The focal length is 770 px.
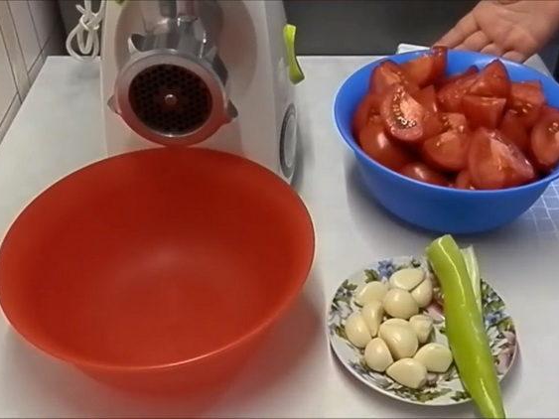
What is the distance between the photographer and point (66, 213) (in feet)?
2.02

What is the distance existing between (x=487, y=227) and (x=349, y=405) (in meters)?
0.21

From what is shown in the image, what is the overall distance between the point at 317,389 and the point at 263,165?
0.20 m

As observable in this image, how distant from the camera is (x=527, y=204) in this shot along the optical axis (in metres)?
0.64

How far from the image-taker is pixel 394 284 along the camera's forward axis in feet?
1.98

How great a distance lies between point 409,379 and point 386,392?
0.02 meters

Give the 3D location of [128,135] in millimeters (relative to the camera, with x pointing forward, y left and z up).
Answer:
(654, 127, 62)

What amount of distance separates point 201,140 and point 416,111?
181 millimetres

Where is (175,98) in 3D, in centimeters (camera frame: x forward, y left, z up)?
(60, 8, 9)

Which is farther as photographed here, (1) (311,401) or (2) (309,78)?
(2) (309,78)

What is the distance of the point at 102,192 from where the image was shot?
635mm

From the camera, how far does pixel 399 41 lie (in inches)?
40.2

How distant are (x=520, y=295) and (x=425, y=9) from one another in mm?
486

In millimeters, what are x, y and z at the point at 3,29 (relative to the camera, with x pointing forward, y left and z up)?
(773, 273, 178)

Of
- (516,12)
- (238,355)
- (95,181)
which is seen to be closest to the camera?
(238,355)

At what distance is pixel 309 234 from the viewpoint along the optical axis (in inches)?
22.4

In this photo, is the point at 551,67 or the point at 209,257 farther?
the point at 551,67

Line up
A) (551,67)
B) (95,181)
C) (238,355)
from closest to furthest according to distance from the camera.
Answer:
(238,355), (95,181), (551,67)

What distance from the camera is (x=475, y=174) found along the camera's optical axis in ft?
2.03

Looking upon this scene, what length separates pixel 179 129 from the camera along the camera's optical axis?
24.5 inches

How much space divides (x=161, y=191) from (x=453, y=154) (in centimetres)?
24

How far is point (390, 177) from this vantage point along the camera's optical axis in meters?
0.63

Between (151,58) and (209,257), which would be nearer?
(151,58)
